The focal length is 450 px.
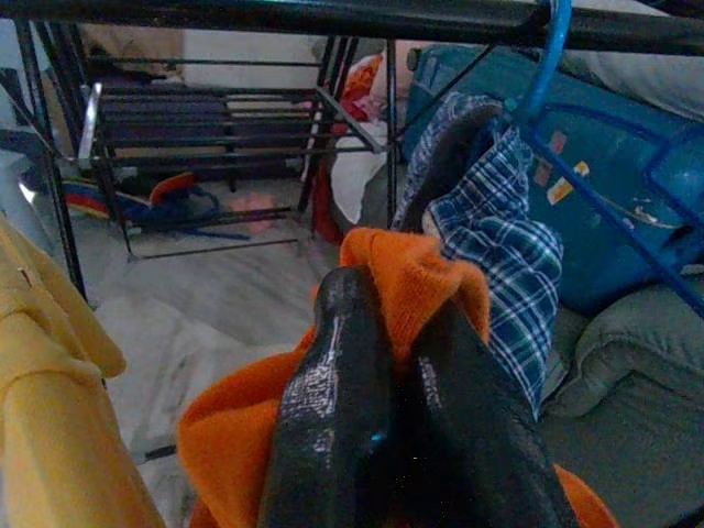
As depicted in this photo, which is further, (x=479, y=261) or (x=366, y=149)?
(x=366, y=149)

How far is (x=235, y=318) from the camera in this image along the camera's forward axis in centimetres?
96.0

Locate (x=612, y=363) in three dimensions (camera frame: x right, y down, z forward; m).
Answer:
(0.314, 0.122, 0.547)

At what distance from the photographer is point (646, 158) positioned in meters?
0.519

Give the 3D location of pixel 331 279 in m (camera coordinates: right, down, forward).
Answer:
(-0.005, 0.003, 0.081)

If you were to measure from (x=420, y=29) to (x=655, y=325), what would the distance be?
478 mm

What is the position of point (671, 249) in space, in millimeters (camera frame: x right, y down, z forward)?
(388, -19, 548)

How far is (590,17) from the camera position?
0.213m

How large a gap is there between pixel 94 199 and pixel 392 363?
3.662 ft

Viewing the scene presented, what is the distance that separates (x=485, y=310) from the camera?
0.080 m

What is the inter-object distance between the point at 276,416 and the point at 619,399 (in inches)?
24.42

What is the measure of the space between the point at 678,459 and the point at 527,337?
17.45 inches

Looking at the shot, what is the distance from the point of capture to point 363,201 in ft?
3.299

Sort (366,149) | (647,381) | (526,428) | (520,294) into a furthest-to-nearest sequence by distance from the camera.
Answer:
(366,149) → (647,381) → (520,294) → (526,428)

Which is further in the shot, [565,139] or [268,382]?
[565,139]

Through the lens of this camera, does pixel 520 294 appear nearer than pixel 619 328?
Yes

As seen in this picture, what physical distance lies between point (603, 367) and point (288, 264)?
2.447 ft

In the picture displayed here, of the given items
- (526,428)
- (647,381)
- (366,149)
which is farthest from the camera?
(366,149)

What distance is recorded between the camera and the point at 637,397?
53.6cm

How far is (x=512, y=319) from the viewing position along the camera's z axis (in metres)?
0.228

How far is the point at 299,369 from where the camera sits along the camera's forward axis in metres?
0.066

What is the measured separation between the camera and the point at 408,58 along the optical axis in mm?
885
